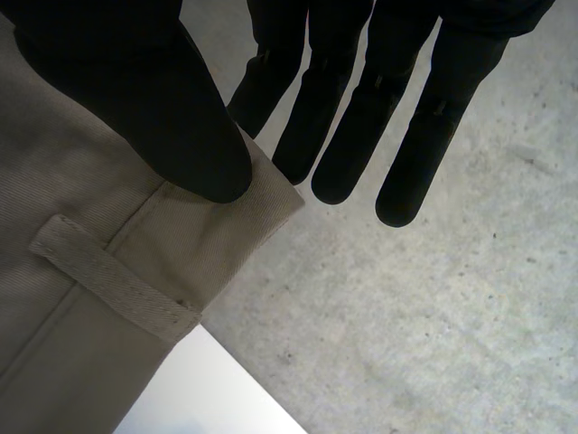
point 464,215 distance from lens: 54.3cm.
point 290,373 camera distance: 62.0cm.
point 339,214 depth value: 61.0cm.
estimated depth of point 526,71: 52.5cm.
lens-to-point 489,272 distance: 52.6cm.
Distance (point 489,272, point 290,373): 36.5cm.
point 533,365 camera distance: 50.1cm.
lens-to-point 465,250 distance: 54.0cm.
